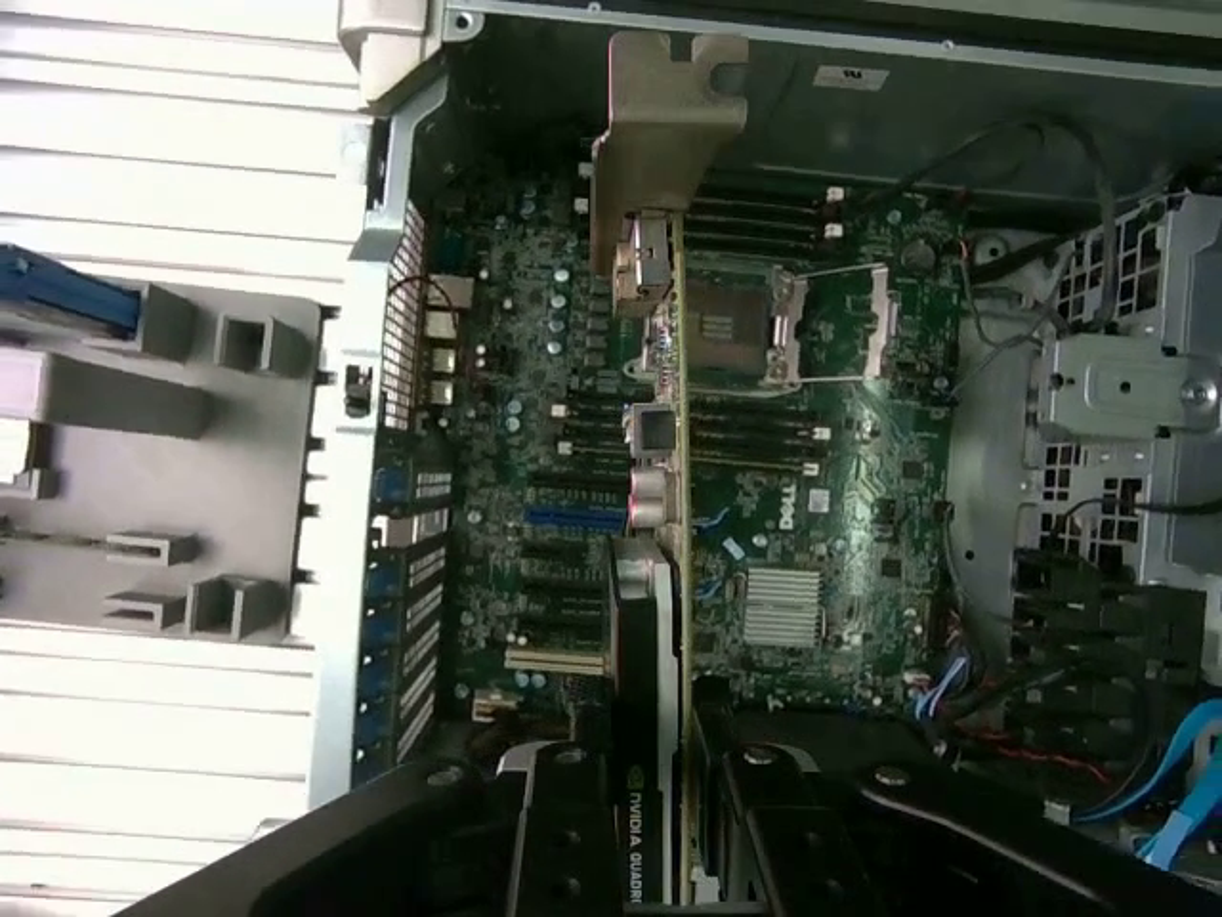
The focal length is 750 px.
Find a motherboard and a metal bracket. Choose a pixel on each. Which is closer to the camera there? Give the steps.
Motherboard: pixel (821, 314), depth ≈ 43.6 cm
Metal bracket: pixel (1110, 386), depth ≈ 36.0 cm
Comparison: 36.0 < 43.6
Closer to the camera: metal bracket
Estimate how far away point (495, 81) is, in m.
0.35
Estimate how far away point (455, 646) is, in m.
0.43
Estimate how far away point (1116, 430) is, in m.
0.36
